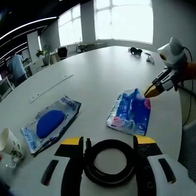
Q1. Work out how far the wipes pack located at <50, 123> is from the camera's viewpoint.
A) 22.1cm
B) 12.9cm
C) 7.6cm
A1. A

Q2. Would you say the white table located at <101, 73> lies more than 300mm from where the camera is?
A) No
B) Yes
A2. B

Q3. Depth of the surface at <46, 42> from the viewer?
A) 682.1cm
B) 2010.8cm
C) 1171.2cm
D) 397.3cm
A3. D

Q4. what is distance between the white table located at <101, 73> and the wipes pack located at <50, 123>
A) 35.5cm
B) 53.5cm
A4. A

